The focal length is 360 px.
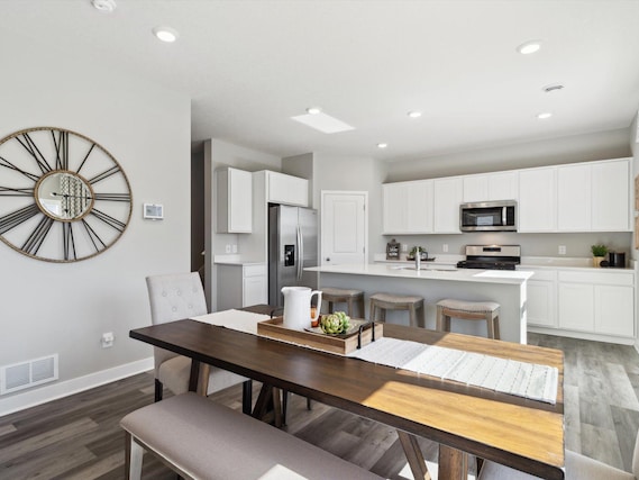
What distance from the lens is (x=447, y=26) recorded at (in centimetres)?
245

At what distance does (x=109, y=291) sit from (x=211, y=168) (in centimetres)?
262

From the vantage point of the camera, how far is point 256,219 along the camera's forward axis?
205 inches

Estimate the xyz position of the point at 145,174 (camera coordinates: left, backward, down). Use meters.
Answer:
(1.57, -3.19, -0.58)

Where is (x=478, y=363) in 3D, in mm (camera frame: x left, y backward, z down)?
(-573, -1328, 446)

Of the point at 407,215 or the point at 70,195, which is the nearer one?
the point at 70,195

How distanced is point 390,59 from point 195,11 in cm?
148

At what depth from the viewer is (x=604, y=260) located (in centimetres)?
455

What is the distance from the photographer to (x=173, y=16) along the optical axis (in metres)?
2.29

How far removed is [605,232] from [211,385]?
16.5 feet

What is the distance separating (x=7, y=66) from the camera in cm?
240

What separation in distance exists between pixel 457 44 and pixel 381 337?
225cm

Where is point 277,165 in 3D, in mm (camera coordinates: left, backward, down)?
(714, -6125, -1261)

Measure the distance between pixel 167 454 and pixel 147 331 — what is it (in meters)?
0.69

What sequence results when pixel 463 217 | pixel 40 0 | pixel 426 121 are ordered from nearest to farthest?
pixel 40 0, pixel 426 121, pixel 463 217

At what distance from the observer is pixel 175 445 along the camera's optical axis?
1266 millimetres

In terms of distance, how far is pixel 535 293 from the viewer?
4747mm

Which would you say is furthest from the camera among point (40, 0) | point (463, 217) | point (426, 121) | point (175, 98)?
point (463, 217)

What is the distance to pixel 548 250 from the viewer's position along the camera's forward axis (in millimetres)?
5159

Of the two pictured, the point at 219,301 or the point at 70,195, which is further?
the point at 219,301

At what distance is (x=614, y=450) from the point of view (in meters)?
2.10

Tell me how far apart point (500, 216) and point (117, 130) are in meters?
4.81
